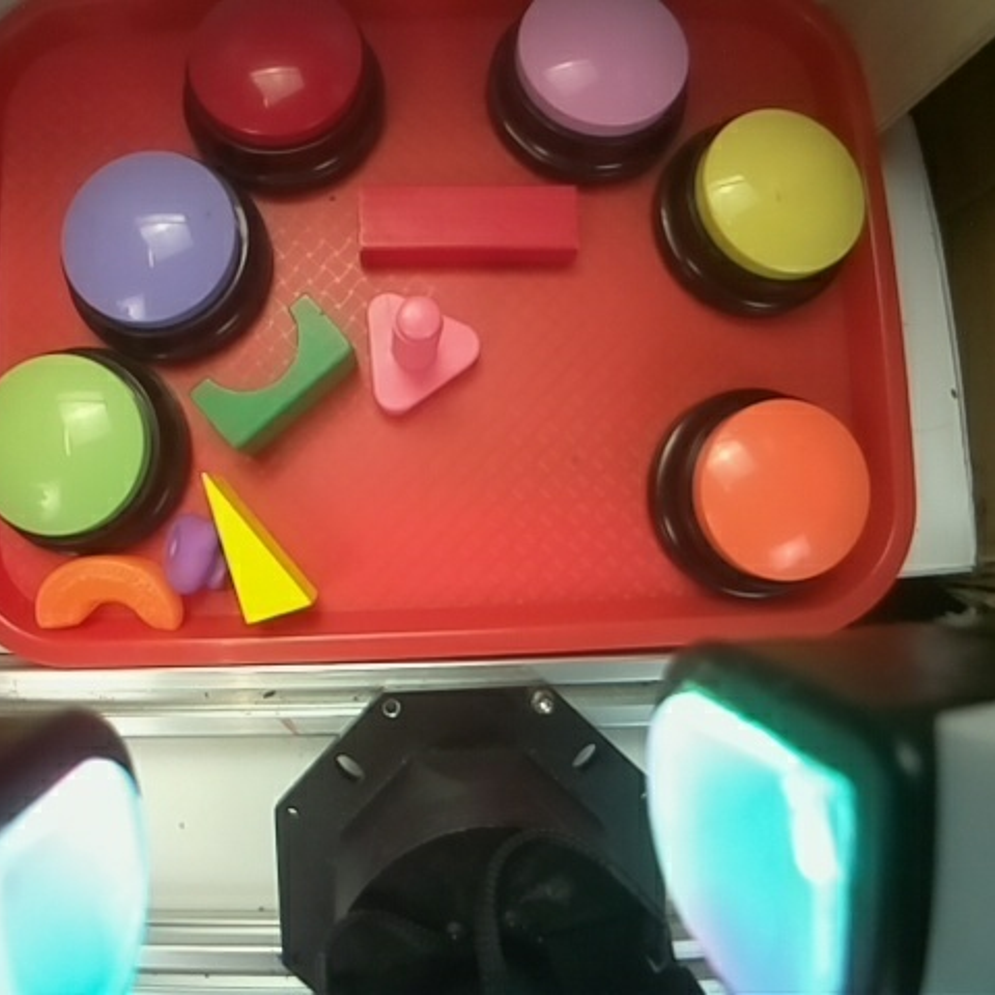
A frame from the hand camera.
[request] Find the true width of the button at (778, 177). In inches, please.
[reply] 2.8 inches
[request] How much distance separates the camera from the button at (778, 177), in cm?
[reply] 26.9 centimeters
